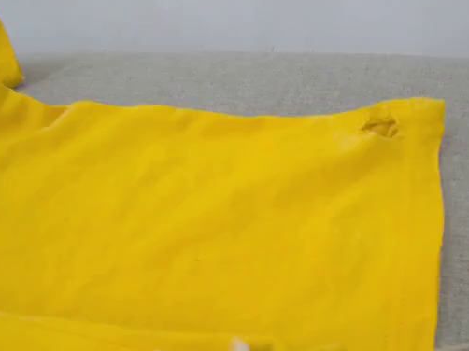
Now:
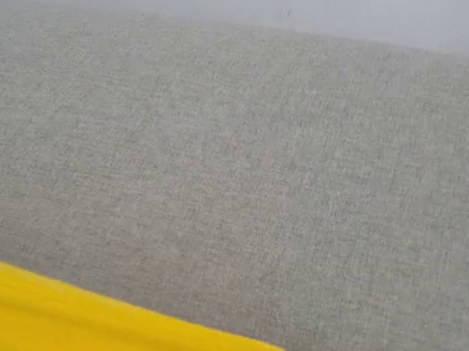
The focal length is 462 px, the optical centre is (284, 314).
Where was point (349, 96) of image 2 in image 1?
[342, 89]
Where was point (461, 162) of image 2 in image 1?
[456, 129]
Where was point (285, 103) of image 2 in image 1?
[283, 99]
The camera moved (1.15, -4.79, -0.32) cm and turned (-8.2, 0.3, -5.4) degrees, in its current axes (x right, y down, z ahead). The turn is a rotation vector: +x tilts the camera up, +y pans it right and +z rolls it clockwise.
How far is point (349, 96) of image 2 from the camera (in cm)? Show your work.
In image 1: (342, 89)
Lens distortion: small
Without the rotation = (342, 89) rotated by (8.2, -0.3, 5.4) degrees = (370, 8)
Parallax in y = 8 - 96 = -88 px
Pixels from centre = 8 - 314 = -306 px
Depth = (focal length × move down - pixels from centre × move ahead) / parallax = (462 × (-4.79) - (-306) × (-0.32)) / (-88) = (-2212.98 - 97.92) / (-88) = -2310.9 / (-88) = 26.3 cm
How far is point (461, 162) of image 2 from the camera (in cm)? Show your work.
In image 1: (456, 129)
Lens distortion: small
Without the rotation = (456, 129) rotated by (8.2, -0.3, 5.4) degrees = (486, 66)
Parallax in y = 66 - 162 = -96 px
Pixels from centre = 66 - 314 = -248 px
Depth = (focal length × move down - pixels from centre × move ahead) / parallax = (462 × (-4.79) - (-248) × (-0.32)) / (-96) = (-2212.98 - 79.36) / (-96) = -2292.34 / (-96) = 23.9 cm
